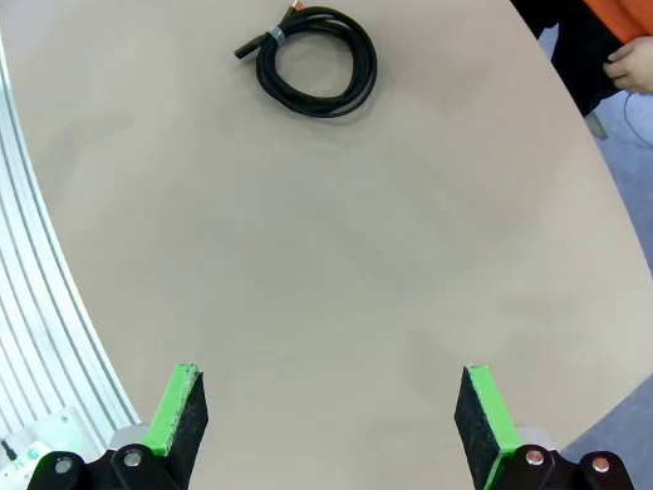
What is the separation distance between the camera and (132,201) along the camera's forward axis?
1.436 feet

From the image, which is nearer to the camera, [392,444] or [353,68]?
[392,444]

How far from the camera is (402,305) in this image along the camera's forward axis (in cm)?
44.8

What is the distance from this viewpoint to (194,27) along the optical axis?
46.0cm

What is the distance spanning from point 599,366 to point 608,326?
0.048 metres

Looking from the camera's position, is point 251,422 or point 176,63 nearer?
point 251,422

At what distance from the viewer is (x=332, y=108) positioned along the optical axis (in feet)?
1.467

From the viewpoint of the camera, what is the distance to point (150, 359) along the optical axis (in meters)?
0.425

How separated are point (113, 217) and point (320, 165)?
218mm

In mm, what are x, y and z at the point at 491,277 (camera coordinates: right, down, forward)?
(172, 33, 457)

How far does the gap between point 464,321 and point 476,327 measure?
16 millimetres

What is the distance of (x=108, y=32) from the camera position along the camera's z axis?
45.3cm

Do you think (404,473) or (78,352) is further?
(78,352)

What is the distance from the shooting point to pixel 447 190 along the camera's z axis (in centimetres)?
46.2

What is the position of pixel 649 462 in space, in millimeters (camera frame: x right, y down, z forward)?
(1277, 839, 1333)

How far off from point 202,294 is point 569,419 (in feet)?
1.405

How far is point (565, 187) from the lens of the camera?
0.474 metres

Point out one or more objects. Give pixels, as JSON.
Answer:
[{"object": "cable", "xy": [317, 58]}]
